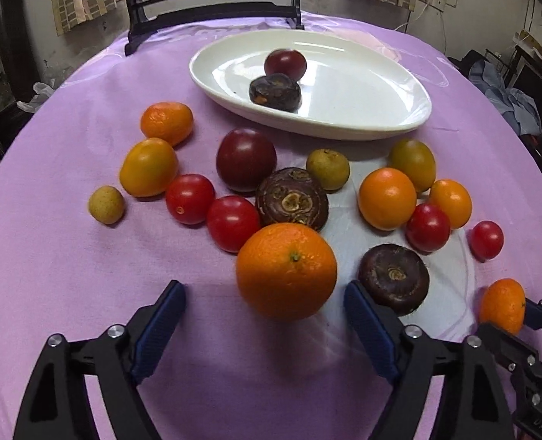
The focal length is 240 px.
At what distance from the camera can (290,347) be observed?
104 mm

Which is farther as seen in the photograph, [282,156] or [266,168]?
[282,156]

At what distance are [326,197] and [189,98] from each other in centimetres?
17.7

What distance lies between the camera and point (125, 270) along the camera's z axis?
12.0 cm

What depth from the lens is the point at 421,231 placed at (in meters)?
0.121

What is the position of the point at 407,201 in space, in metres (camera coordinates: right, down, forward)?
(0.079, -0.011, 0.120)

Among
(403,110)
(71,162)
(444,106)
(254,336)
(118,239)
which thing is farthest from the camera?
(444,106)

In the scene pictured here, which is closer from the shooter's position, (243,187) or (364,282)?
(364,282)

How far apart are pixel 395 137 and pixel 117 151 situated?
0.826 feet

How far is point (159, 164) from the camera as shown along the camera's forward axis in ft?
0.428

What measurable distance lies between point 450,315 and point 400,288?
58 mm

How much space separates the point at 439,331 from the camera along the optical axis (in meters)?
0.105

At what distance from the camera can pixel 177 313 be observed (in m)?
0.099

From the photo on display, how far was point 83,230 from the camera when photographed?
13.0 cm

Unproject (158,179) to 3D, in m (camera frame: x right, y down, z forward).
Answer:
(-0.070, -0.025, 0.133)

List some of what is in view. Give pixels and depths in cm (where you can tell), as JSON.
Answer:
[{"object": "dark red plum", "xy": [286, 64], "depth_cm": 18.3}, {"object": "dark brown fruit", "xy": [275, 92], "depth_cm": 16.6}, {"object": "large orange", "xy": [287, 271], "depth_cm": 8.9}, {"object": "white oval plate", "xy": [363, 97], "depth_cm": 21.3}, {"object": "purple tablecloth", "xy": [57, 269]}]

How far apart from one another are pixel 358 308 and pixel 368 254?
3.4cm

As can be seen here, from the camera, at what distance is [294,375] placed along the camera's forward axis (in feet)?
0.318
